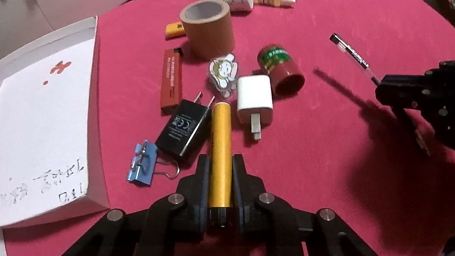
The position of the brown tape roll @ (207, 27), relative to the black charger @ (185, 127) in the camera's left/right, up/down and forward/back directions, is 1 cm right, 9 cm up and 3 cm forward.
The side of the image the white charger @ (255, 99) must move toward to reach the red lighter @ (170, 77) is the left.
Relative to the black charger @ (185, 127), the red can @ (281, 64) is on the right in the image.
